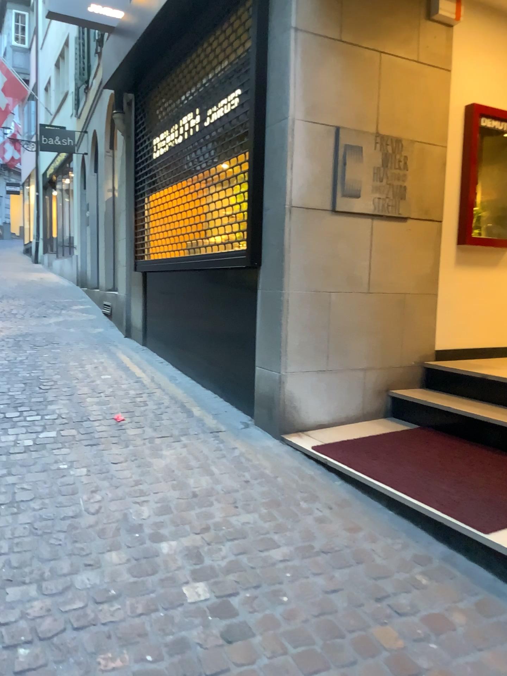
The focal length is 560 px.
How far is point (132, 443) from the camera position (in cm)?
326

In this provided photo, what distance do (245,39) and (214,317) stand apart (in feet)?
6.23

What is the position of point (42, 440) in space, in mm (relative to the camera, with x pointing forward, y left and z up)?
(3230, 1214, -638)

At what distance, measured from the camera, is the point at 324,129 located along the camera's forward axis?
340cm

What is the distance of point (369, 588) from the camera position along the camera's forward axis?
6.49 ft

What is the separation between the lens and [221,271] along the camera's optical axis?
4.12 m

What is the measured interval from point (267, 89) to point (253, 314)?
1400 mm

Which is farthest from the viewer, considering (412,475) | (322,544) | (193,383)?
(193,383)

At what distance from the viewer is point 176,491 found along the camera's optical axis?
8.77 feet

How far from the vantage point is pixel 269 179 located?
11.4 feet

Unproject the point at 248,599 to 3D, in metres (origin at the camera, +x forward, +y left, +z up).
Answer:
(1.89, 0.01, -0.91)

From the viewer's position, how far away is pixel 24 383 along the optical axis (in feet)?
14.2

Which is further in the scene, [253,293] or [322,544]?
[253,293]

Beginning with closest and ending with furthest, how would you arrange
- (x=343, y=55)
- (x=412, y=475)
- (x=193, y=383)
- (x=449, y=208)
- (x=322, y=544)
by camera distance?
(x=322, y=544) → (x=412, y=475) → (x=343, y=55) → (x=449, y=208) → (x=193, y=383)

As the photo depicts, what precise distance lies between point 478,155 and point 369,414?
2091mm

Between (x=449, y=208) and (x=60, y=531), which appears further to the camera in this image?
(x=449, y=208)

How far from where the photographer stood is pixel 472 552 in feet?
7.17

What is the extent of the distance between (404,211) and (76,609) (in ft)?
9.97

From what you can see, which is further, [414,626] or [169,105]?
[169,105]

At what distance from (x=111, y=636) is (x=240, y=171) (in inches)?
113

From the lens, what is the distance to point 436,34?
12.3 ft

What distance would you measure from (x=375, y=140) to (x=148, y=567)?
2.86 m

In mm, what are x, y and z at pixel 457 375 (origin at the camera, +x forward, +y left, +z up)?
(3723, -1360, -295)
